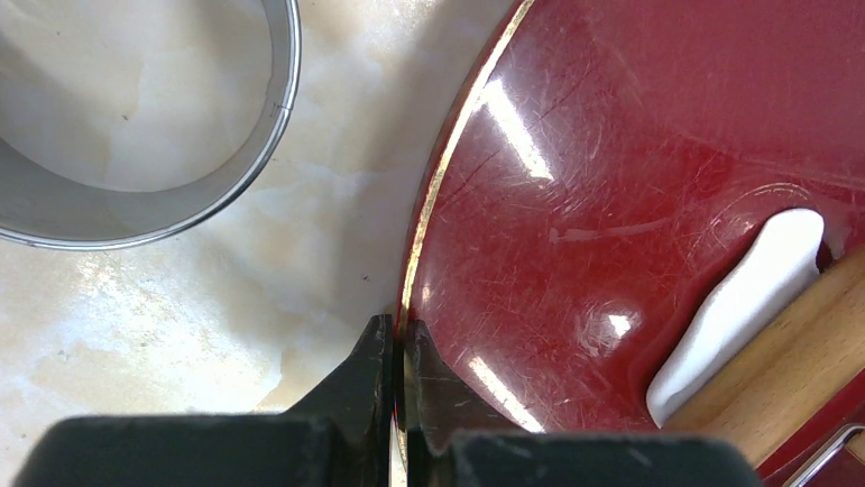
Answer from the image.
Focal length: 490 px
Relative to the hand, does the wooden roller at (x=776, y=382) fall on the left or right? Tell me briefly.
Answer: Pretty sure it's right.
